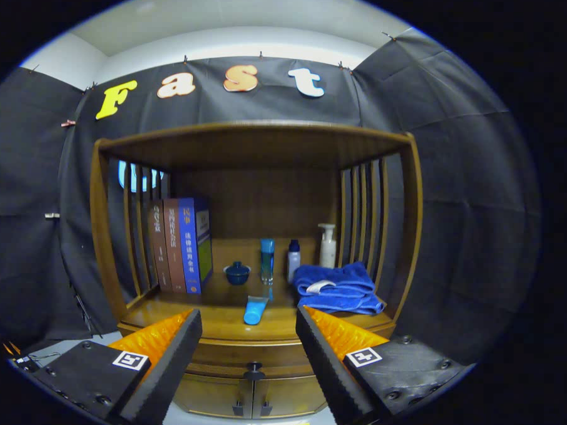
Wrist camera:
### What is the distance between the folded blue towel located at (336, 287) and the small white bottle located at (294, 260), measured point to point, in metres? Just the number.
0.196

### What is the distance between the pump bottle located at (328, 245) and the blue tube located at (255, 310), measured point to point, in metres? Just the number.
0.302

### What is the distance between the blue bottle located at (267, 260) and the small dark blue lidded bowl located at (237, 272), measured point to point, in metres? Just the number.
0.091

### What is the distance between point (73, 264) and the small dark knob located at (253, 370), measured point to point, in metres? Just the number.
1.276

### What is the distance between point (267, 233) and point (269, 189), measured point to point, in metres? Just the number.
0.158

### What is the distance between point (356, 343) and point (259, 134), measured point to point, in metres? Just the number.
0.301

